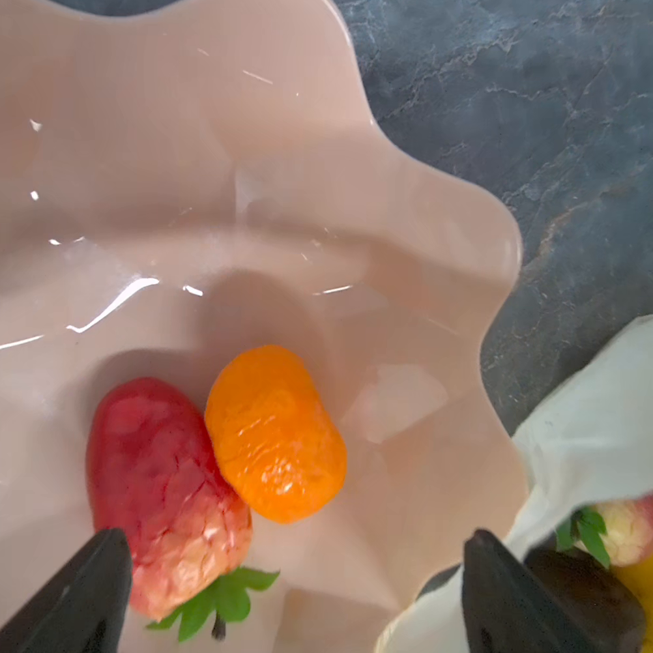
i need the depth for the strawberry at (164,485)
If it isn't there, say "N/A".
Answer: 145 mm.
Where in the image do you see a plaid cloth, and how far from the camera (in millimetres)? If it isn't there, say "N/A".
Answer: N/A
